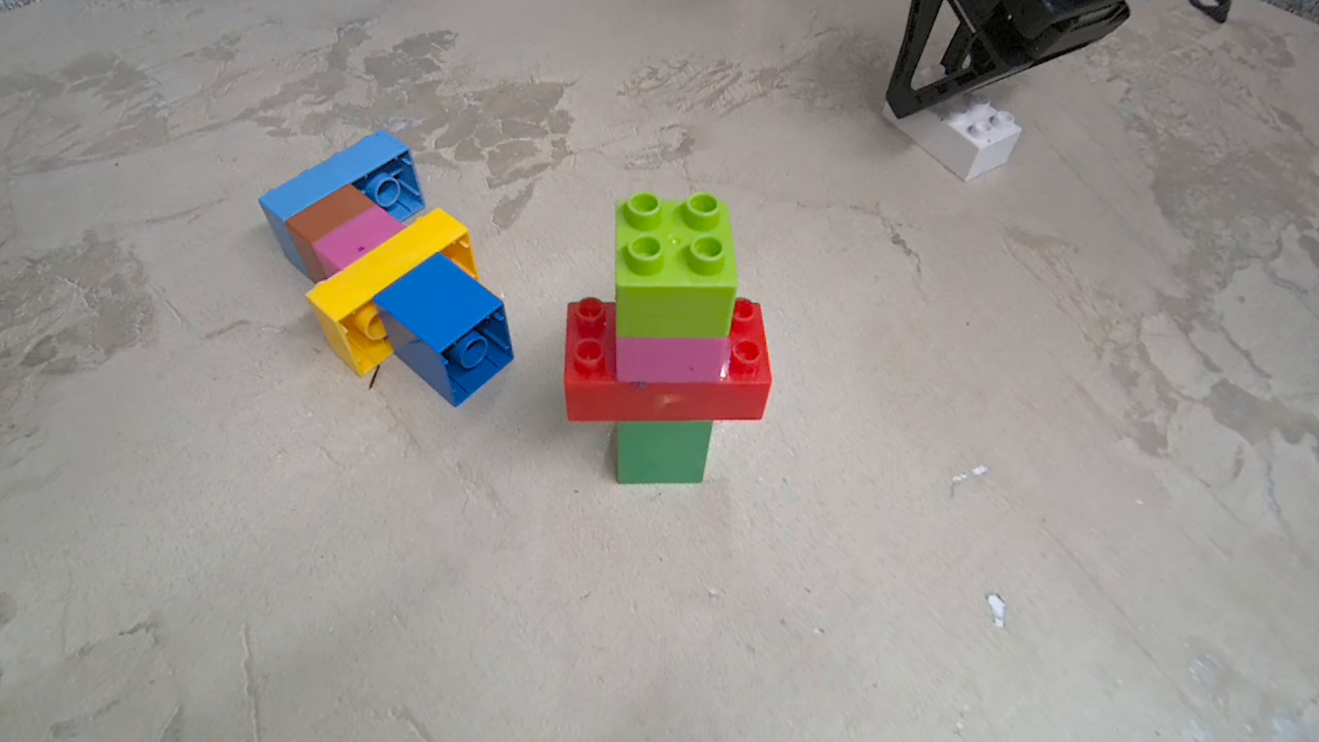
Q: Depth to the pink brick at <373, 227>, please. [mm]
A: 270
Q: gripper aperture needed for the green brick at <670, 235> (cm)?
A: 3.0
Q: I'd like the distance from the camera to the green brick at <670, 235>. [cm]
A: 17.6
